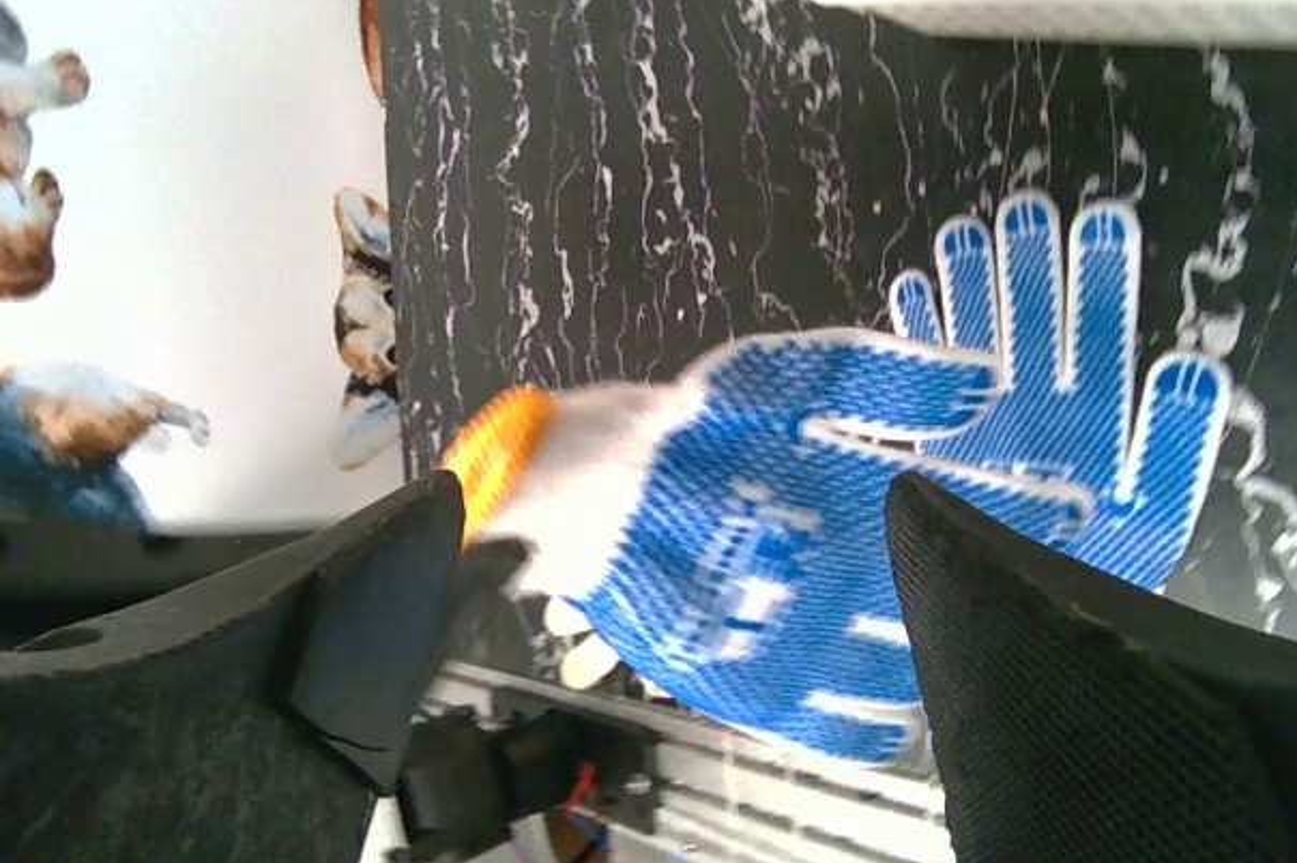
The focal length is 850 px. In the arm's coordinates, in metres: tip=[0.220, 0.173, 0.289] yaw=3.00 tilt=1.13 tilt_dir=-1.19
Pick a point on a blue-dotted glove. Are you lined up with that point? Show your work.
Blue-dotted glove: pixel (1061, 333)
Going straight down, the gripper lands at: (1176, 448)
Gap right in the picture ≈ -0.044 m
Gap up in the picture ≈ 0.048 m
Picture right, in the arm's axes = (cos(yaw), sin(yaw)) = (cos(3.00), sin(3.00)) = (-0.990, 0.141)
Picture up, in the arm's axes = (-sin(yaw), cos(yaw)) = (-0.141, -0.990)
Move = gap right × picture right + gap up × picture up = -0.044 × (-0.990, 0.141) + 0.048 × (-0.141, -0.990) = (0.037, -0.054) m
Target = tip + move = (0.220, 0.173) + (0.037, -0.054) = (0.257, 0.119) m
Length of the move = √(0.037² + (-0.054)²) = 0.065 m
Lined up (within 0.02 m)? 0.065 ≥ 0.02, so no
